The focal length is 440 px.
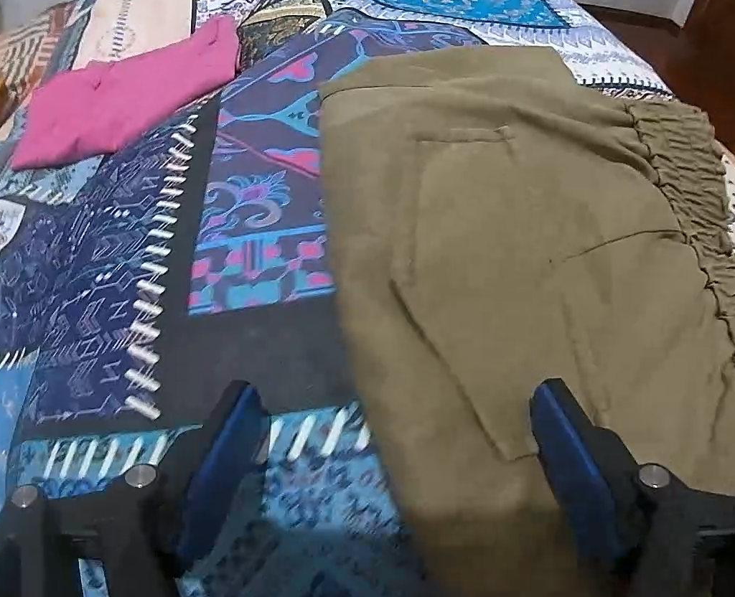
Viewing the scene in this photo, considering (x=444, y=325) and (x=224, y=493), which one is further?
(x=444, y=325)

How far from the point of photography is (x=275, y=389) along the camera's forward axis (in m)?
0.136

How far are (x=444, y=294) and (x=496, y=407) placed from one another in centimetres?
3.8

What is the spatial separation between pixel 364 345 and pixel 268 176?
11.1cm

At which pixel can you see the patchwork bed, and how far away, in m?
(107, 256), 0.177 m

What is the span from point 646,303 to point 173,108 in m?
0.360

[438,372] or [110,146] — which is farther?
[110,146]

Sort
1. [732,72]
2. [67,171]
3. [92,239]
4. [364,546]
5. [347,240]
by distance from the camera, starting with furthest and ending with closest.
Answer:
[732,72], [67,171], [92,239], [347,240], [364,546]

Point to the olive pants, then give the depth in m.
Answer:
(537, 256), 0.138 m

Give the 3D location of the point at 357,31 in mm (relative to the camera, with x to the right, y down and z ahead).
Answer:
(-10, -193, 280)

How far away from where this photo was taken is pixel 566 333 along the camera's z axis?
0.410ft

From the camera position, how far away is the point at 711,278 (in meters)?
0.136

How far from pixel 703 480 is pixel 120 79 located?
541 millimetres

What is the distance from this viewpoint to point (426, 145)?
0.540 feet

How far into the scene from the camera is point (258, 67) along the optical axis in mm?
250

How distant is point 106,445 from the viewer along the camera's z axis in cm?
12.8

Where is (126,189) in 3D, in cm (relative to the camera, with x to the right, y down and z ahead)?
(-12.7, -5.5, 20.2)

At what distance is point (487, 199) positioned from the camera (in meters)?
0.149

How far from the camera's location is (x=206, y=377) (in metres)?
0.140
